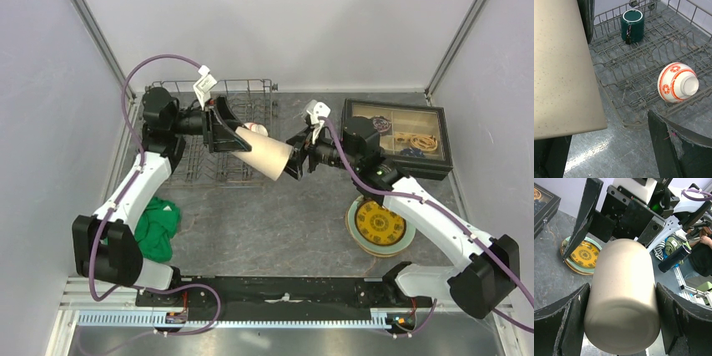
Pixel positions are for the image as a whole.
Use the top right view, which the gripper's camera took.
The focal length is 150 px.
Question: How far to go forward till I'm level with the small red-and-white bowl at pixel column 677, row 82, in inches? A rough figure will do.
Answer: Close to 7in.

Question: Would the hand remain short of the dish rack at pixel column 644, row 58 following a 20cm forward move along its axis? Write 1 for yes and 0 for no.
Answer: 1

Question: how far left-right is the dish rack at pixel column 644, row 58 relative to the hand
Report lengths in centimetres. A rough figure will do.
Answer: Close to 12cm right.

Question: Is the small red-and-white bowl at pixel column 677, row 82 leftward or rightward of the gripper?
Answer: right

